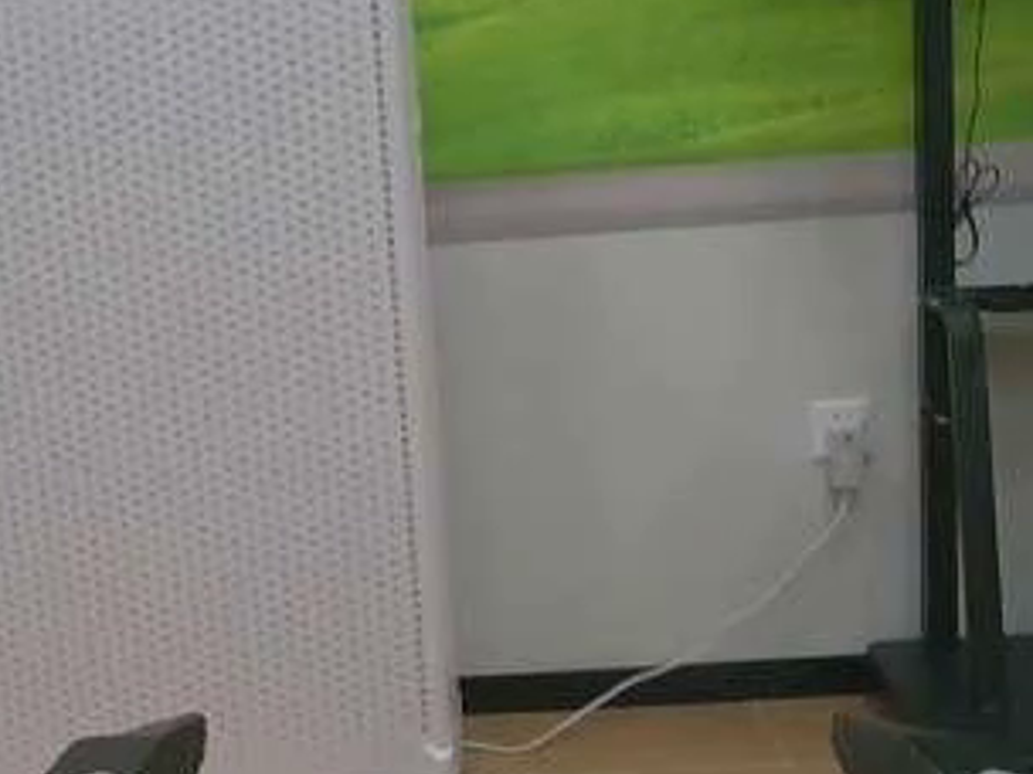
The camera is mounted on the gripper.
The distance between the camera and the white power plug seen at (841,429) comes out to 73.0 inches.
